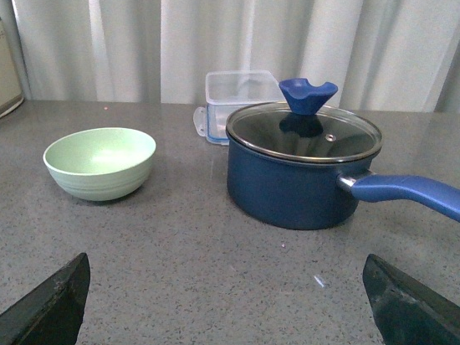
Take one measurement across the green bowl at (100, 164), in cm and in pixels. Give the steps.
Actual size ~ 11.7 cm
Edge pixels: (47, 167), (152, 161)
Apparent size = sqrt((152 - 47)**2 + (167 - 161)**2) = 105 px
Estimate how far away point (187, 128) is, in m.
0.621
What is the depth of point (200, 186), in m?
0.445
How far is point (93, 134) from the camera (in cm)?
46.4
